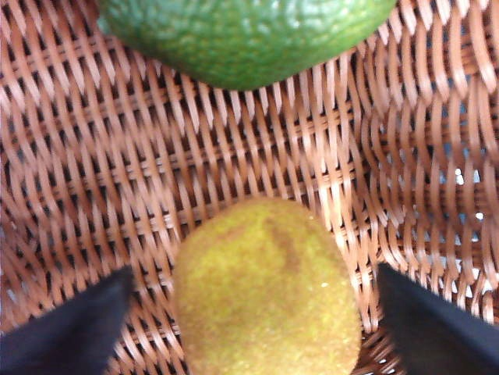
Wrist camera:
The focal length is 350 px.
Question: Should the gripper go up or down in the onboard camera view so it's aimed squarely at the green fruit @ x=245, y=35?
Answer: up

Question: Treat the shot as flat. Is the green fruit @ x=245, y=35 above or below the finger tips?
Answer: above

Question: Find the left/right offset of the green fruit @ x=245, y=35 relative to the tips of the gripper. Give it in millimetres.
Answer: left by 3

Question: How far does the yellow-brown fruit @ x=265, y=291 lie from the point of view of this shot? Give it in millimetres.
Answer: 94

